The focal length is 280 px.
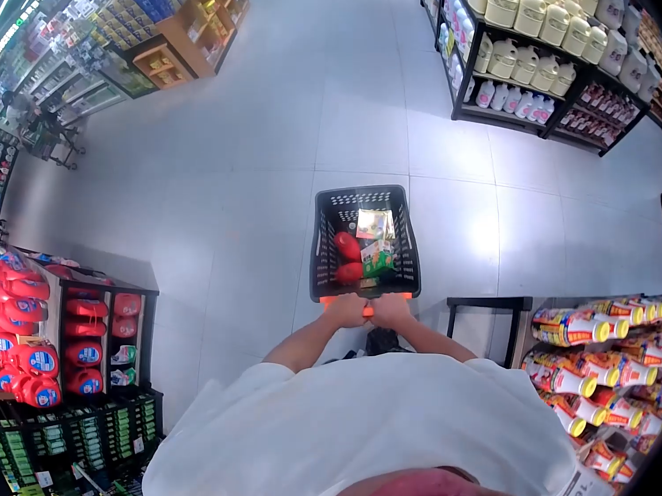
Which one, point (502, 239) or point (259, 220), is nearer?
point (502, 239)

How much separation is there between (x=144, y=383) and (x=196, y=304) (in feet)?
2.731

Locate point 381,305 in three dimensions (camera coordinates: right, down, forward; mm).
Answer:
(126, 139, 657)

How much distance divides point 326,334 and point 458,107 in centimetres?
161.4

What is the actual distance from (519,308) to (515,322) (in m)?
0.043

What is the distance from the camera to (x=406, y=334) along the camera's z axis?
1.869 feet

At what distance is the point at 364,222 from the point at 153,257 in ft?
5.089

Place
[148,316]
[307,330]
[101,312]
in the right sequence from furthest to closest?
[148,316] → [101,312] → [307,330]

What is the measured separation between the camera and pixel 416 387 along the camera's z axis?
11.83 inches

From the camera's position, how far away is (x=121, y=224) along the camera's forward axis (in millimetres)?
1824

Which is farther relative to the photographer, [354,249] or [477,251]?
[477,251]

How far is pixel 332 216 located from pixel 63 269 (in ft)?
6.502

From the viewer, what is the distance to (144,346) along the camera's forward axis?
5.104ft

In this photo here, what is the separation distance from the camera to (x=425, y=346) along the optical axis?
501mm

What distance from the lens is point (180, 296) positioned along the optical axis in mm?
1631

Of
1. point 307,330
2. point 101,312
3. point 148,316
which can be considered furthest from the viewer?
point 148,316

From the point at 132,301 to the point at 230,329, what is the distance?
2.356 ft

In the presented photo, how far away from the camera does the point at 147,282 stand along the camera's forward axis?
168.1 cm

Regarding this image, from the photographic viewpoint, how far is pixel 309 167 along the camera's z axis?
167.9 cm

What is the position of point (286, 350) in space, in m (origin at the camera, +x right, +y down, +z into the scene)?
(-0.071, 0.176, 0.441)

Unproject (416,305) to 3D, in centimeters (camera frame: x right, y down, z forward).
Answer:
(47.8, 31.7, 143.8)

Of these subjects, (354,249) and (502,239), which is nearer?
(354,249)

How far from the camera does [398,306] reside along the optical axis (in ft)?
2.097
